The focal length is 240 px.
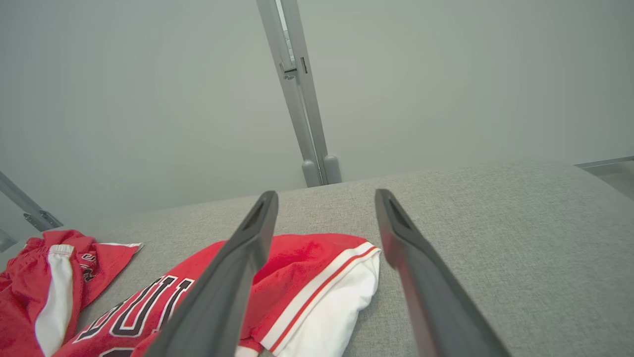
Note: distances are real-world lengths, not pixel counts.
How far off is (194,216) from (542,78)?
2.642ft

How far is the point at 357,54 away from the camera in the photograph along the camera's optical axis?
544 mm

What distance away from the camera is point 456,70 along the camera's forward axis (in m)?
0.555

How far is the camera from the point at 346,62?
1.819ft

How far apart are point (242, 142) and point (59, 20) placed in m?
0.468

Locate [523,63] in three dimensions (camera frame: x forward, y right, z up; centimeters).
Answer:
(53.8, 47.3, 25.9)

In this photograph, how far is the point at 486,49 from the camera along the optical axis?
526 millimetres

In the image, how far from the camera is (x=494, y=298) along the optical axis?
0.688 ft

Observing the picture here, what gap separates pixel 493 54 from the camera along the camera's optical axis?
53.1 centimetres

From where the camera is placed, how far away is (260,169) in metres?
0.721

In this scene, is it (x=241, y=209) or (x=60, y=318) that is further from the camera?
(x=241, y=209)

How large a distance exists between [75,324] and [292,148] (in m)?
0.527

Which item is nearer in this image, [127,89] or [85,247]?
[85,247]

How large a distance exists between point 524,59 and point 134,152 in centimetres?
102.3

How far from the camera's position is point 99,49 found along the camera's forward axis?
20.86 inches

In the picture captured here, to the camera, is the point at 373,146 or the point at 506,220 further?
the point at 373,146

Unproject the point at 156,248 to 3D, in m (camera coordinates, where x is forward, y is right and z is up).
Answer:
(0.345, -0.228, -0.101)
